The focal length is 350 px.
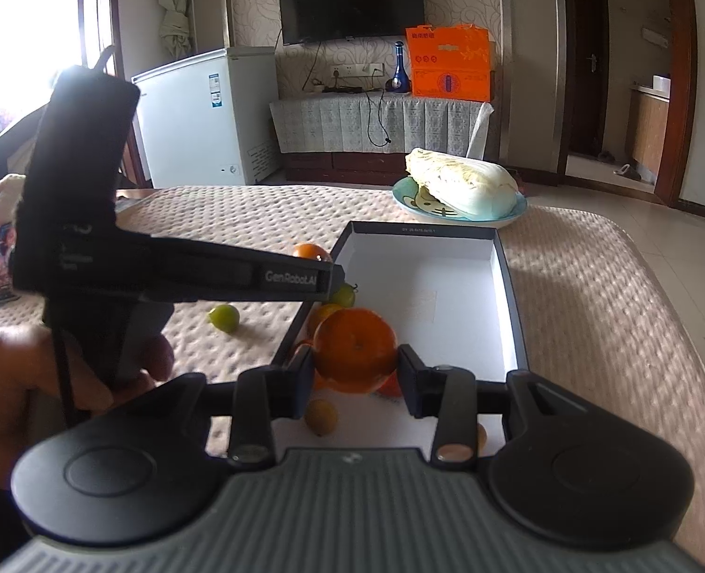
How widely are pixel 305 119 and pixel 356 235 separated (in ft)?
5.44

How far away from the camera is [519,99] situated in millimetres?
1659

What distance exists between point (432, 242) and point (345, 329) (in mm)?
294

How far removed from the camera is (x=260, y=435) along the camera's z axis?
0.208ft

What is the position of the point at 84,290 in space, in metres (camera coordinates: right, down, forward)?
(-0.087, 0.003, 0.089)

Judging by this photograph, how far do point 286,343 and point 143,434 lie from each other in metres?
0.20

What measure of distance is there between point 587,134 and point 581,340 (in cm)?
332.9

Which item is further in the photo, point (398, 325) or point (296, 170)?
point (296, 170)

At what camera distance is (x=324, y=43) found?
6.036 feet

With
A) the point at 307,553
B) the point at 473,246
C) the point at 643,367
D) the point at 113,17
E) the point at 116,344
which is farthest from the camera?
the point at 113,17

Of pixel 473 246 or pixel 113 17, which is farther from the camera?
pixel 113 17

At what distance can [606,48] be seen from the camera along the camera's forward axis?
76.62 inches

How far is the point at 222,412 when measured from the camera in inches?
3.33

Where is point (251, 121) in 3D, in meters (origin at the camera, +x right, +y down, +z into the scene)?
(-0.595, -0.955, 1.812)

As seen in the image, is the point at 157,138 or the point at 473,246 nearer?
the point at 473,246

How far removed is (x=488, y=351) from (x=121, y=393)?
266 millimetres

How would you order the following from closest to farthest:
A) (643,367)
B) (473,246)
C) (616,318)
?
(643,367) < (616,318) < (473,246)

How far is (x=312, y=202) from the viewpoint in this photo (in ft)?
1.85

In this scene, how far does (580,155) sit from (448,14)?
184.1 cm

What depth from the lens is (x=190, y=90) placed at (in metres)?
1.61

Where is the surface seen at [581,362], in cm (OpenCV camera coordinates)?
(19.9, 6.9, 25.1)

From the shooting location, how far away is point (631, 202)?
1.79 meters

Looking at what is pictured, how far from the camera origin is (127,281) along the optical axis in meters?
0.10
